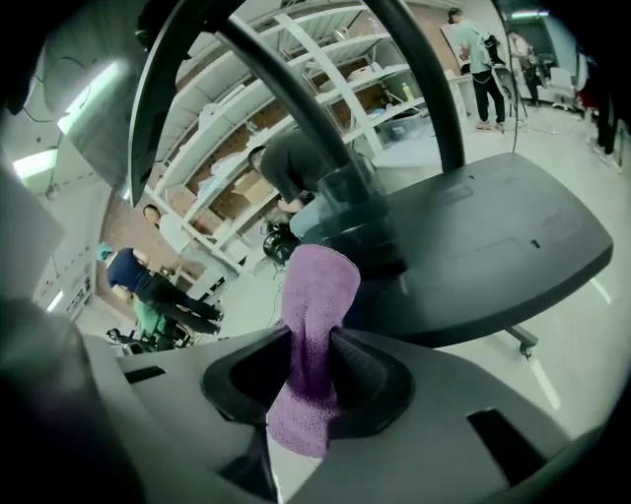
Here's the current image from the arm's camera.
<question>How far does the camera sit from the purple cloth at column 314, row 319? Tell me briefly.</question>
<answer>9.6 centimeters.</answer>
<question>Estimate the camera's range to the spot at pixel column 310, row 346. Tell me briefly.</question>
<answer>About 9.1 centimeters from the camera.</answer>
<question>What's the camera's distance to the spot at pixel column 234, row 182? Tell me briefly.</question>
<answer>Close to 169.0 centimeters.</answer>
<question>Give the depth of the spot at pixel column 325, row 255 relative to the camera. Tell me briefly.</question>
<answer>11.5 centimeters from the camera.</answer>
